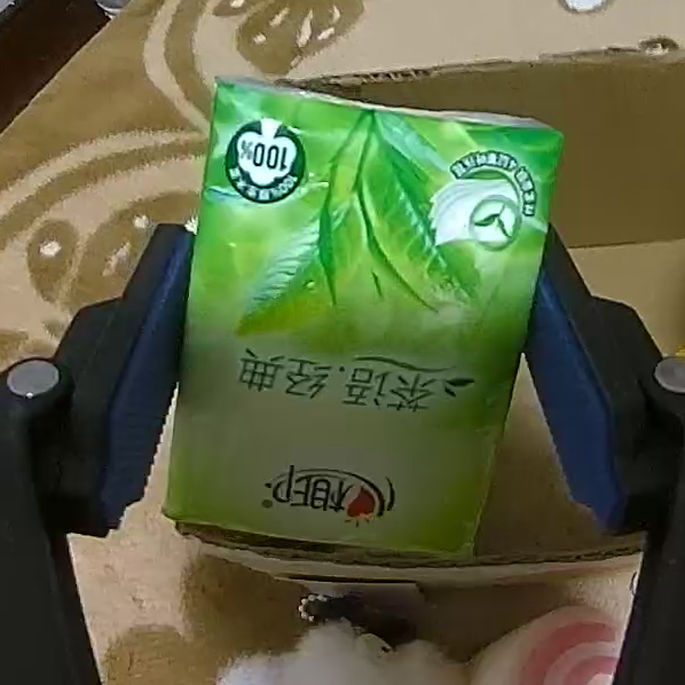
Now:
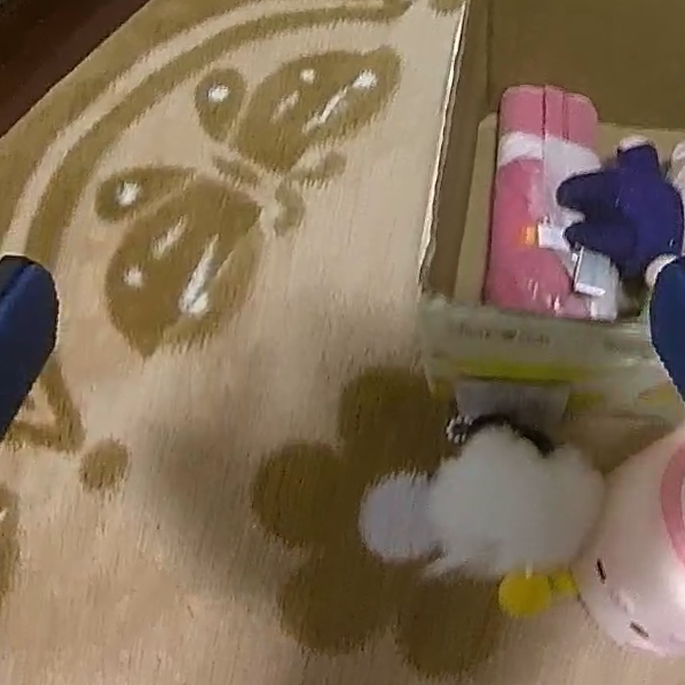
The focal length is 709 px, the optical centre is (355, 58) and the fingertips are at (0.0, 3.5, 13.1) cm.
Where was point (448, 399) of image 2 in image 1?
[295, 582]
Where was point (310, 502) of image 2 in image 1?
[164, 684]
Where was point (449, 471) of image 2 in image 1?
[284, 671]
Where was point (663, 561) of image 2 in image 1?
out of view
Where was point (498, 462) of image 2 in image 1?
[339, 661]
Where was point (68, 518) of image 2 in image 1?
out of view
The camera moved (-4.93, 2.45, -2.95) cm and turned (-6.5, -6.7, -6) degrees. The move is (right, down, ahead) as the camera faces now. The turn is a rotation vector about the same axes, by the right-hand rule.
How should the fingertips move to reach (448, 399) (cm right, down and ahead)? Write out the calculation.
Match in image 1: (295, 582)
Lens distortion: too large to triangulate
Estimated depth ≈ 24.4 cm
Right of the camera ≈ 3.5 cm
Down from the camera ≈ 12.9 cm
Offset = (right, down, depth) - fingertips = (3.5, 12.9, 24.4) - (0.0, 3.5, 13.1) = (3.5, 9.4, 11.3) cm
Would the fingertips close on that exact spot? no
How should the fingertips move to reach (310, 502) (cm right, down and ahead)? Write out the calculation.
Match in image 1: (164, 684)
Lens distortion: too large to triangulate
Estimated depth ≈ 22.4 cm
Right of the camera ≈ -1.6 cm
Down from the camera ≈ 16.4 cm
Offset = (right, down, depth) - fingertips = (-1.6, 16.4, 22.4) - (0.0, 3.5, 13.1) = (-1.6, 12.9, 9.3) cm
Would the fingertips close on that exact spot? no
